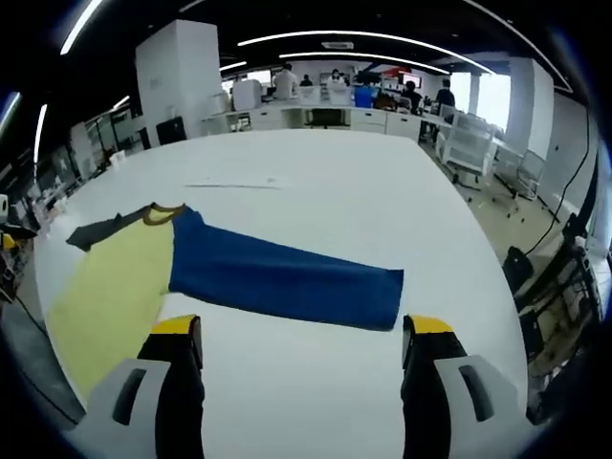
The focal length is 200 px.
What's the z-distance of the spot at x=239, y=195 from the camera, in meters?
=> 0.419
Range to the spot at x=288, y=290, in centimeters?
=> 23.2
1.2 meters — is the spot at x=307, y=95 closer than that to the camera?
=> Nope.
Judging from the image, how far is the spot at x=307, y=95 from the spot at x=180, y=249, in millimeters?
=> 2219
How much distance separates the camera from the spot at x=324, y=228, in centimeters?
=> 32.1
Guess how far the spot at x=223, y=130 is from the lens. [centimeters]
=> 290.5
